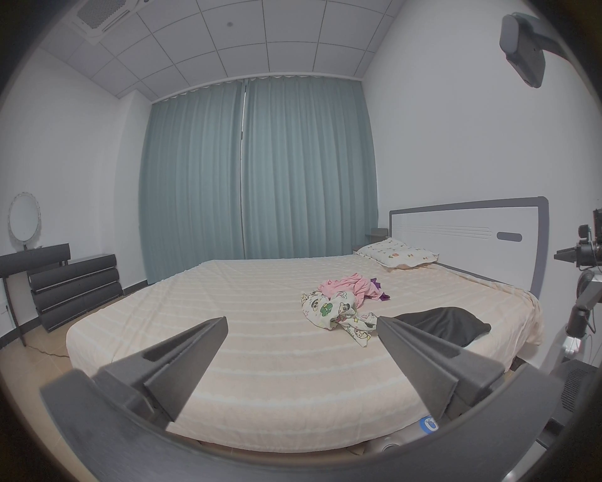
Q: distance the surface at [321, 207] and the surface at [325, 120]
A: 1.2 metres.
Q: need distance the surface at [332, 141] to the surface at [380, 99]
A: 0.8 metres.
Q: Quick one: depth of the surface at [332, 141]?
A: 1.8 metres.
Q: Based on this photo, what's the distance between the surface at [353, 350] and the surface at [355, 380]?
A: 0.1 metres.
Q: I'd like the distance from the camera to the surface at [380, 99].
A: 1.5 metres.
